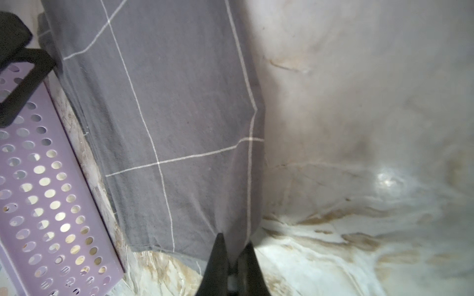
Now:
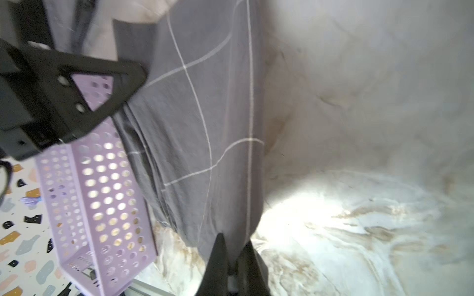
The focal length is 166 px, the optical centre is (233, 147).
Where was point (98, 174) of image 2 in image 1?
[21, 194]
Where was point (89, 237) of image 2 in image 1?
[19, 274]
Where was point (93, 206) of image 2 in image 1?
[19, 235]
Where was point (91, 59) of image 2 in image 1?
moved
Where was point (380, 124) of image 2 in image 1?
[354, 91]
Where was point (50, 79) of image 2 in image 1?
moved
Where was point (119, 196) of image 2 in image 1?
[59, 216]
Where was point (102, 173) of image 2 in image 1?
[27, 192]
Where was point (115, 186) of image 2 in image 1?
[52, 205]
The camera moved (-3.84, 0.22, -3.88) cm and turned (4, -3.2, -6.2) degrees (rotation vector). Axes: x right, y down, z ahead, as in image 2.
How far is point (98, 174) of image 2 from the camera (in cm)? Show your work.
Same point in image 1: (21, 194)
Lens distortion: small
Without the rotation = (21, 194) rotated by (-4, 3.2, 6.2) degrees = (36, 181)
Parallax in x = 36 - 98 = -62 px
Pixels from centre = 36 - 233 = -197 px
Depth = (focal length * move right - pixels from centre * move ahead) / parallax = (166 * (-3.84) - (-197) * (-3.88)) / (-62) = (-637.44 - 764.36) / (-62) = -1401.8 / (-62) = 22.6 cm
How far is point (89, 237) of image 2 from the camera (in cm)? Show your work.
Same point in image 1: (19, 274)
Lens distortion: small, but non-square pixels can throw off triangulation
Estimated depth: about 21.6 cm
